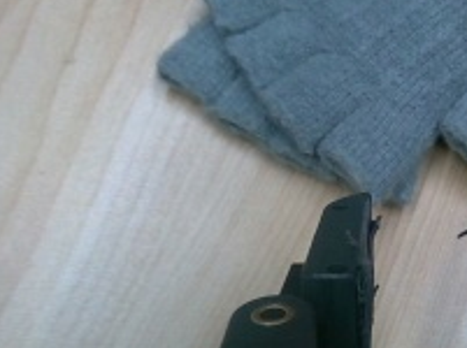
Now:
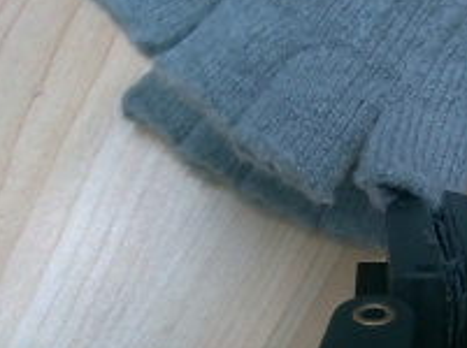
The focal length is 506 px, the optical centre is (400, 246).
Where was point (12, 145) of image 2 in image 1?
[47, 107]
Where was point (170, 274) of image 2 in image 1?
[202, 225]
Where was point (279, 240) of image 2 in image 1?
[299, 194]
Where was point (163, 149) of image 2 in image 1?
[190, 113]
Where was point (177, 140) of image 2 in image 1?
[211, 100]
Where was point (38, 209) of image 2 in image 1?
[75, 166]
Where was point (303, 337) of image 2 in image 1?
hidden
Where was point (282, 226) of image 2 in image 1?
[301, 182]
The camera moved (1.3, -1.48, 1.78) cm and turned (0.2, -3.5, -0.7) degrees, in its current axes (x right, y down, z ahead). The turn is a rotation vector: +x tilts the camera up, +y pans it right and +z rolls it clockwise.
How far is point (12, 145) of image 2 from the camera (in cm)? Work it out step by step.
In image 1: (47, 107)
Lens distortion: small
With the camera's turn undone = (47, 107) rotated by (-0.2, 3.5, 0.7) degrees = (93, 110)
Shift in x = 93 - 12 = 81 px
Pixels from centre = 93 - 400 = -307 px
Depth = (focal length * move right - pixels from centre * move ahead) / shift = (506 * 1.3 - (-307) * 1.78) / 81 = (657.8 - (-546.46)) / 81 = 1204.26 / 81 = 14.9 cm
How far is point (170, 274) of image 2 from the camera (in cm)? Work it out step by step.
In image 1: (202, 225)
Lens distortion: small
With the camera's turn undone = (202, 225) rotated by (-0.2, 3.5, 0.7) degrees = (237, 225)
Shift in x = 237 - 170 = 67 px
Pixels from centre = 237 - 400 = -163 px
Depth = (focal length * move right - pixels from centre * move ahead) / shift = (506 * 1.3 - (-163) * 1.78) / 67 = (657.8 - (-290.14)) / 67 = 947.94 / 67 = 14.1 cm
